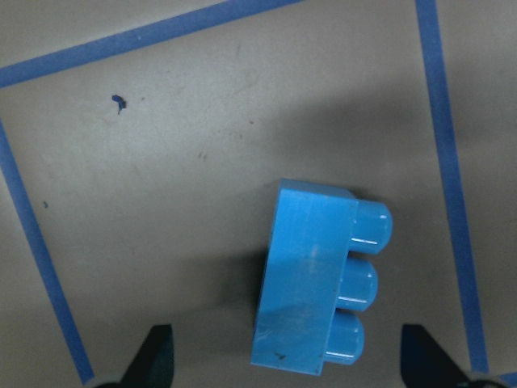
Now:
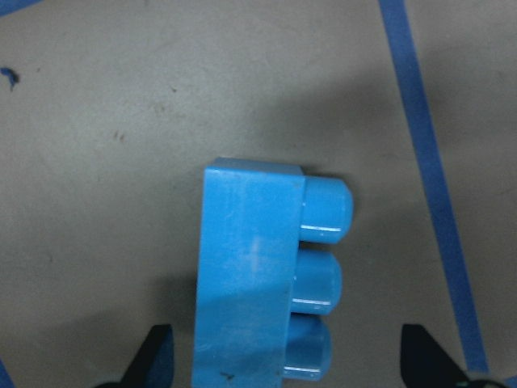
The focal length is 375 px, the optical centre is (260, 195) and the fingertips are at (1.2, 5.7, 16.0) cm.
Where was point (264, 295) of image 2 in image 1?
[317, 292]
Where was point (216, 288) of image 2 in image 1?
[280, 284]
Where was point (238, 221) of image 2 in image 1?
[302, 232]
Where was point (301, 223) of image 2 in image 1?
[352, 237]
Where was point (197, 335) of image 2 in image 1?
[259, 320]
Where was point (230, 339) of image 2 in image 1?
[285, 326]
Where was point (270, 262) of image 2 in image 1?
[324, 266]
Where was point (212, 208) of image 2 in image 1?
[282, 221]
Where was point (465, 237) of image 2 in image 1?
[477, 255]
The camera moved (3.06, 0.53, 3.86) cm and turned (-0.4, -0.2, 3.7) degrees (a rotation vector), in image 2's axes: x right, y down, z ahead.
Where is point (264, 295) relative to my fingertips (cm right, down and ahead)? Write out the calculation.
Match in image 1: (317, 292)
Lens distortion: small
Corrected for the turn = (317, 292) rotated by (0.4, 0.2, -3.7) degrees = (324, 285)
Parallax in x = 324 - 264 = 60 px
Pixels from centre = 324 - 260 = 64 px
Depth = (focal length * move right - pixels from centre * move ahead) / parallax = (375 * 3.06 - 64 * 3.86) / 60 = (1147.5 - 247.04) / 60 = 900.46 / 60 = 15.0 cm
Right of the camera = (x - centre x) * depth / focal length = (264 - 260) * 15.0 / 375 = 0.2 cm
Down from the camera = (y - centre y) * depth / focal length = (295 - 195) * 15.0 / 375 = 4.0 cm
From the fingertips = (right, down, depth) - fingertips = (0.2, 4.0, 15.0) - (1.2, 5.7, 16.0) = (-1.0, -1.7, -1.0) cm
Between the fingers? no
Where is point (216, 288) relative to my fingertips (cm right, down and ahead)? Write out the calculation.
Match in image 1: (280, 284)
Lens distortion: small
Corrected for the turn = (280, 284) rotated by (0.4, 0.2, -3.7) degrees = (287, 280)
Parallax in x = 287 - 216 = 71 px
Pixels from centre = 287 - 260 = 27 px
Depth = (focal length * move right - pixels from centre * move ahead) / parallax = (375 * 3.06 - 27 * 3.86) / 71 = (1147.5 - 104.22) / 71 = 1043.28 / 71 = 14.7 cm
Right of the camera = (x - centre x) * depth / focal length = (216 - 260) * 14.7 / 375 = -1.7 cm
Down from the camera = (y - centre y) * depth / focal length = (288 - 195) * 14.7 / 375 = 3.6 cm
From the fingertips = (right, down, depth) - fingertips = (-1.7, 3.6, 14.7) - (1.2, 5.7, 16.0) = (-2.9, -2.1, -1.3) cm
Between the fingers? no
